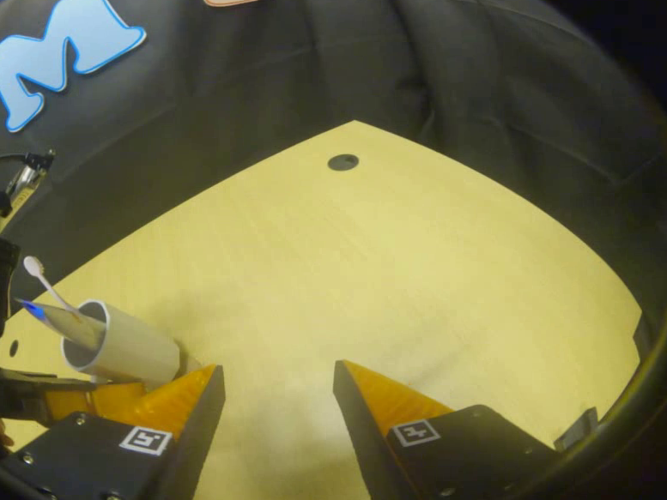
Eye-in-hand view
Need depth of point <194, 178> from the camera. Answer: 0.515 m
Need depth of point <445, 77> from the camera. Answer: 0.435 m
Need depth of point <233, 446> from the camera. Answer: 0.180 m
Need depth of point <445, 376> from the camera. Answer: 0.211 m
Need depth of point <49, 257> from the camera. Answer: 0.388 m
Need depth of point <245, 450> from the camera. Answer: 0.178 m
